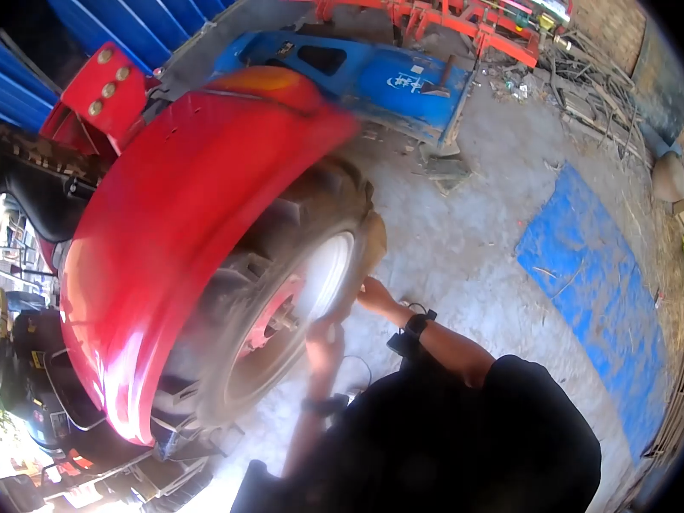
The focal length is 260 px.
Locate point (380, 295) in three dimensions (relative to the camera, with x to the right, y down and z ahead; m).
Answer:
(0.083, 0.085, 0.561)

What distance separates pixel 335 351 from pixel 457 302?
45.71 inches

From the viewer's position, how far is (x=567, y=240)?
138.5cm

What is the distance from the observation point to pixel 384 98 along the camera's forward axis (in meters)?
1.168

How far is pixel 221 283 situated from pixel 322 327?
0.209m

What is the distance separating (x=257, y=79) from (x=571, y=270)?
6.929ft

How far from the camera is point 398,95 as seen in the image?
3.736ft

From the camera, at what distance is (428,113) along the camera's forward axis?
3.615 feet

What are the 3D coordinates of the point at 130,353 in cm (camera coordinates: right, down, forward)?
(-28.8, 13.4, 25.5)

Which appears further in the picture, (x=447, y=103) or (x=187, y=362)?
(x=447, y=103)

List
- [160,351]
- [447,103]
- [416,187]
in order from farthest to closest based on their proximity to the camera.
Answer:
1. [416,187]
2. [447,103]
3. [160,351]

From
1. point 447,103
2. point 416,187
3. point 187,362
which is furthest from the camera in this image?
point 416,187

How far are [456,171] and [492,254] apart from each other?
0.558m

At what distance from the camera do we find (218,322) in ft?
1.420

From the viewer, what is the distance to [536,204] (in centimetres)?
147.2

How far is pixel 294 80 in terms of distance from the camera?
0.417m

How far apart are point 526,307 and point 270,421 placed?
5.971 ft

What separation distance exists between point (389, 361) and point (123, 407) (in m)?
1.402

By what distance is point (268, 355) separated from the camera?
109.5cm

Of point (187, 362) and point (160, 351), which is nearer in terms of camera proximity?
point (160, 351)

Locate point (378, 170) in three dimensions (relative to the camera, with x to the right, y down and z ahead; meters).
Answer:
(0.242, -0.568, 1.672)

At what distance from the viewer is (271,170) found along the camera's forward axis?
0.357 m
